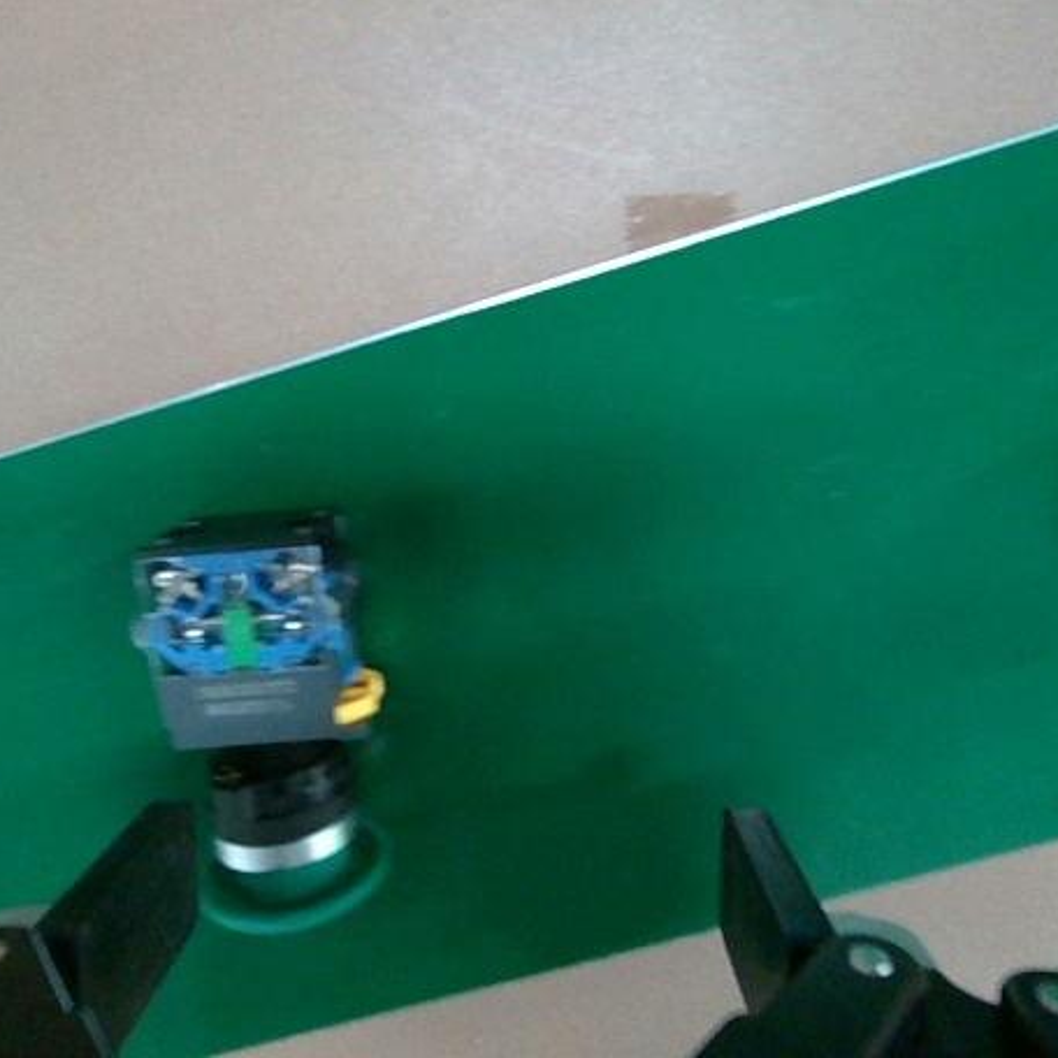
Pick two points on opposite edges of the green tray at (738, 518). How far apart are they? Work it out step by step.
Actual span ~ 14.5 cm
Opposite edges: (459, 318), (652, 941)
Apparent span = sqrt((652 - 459)**2 + (941 - 318)**2) = 652 px
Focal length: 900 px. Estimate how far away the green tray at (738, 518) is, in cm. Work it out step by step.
Depth = focal length * actual span / apparent span = 900 * 14.5 / 652 = 20.0 cm
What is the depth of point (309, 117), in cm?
23.5
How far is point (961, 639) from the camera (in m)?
0.19
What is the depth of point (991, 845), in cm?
19.8
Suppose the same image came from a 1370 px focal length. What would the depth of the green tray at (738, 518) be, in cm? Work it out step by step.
Depth = focal length * actual span / apparent span = 1370 * 14.5 / 652 = 30.5 cm
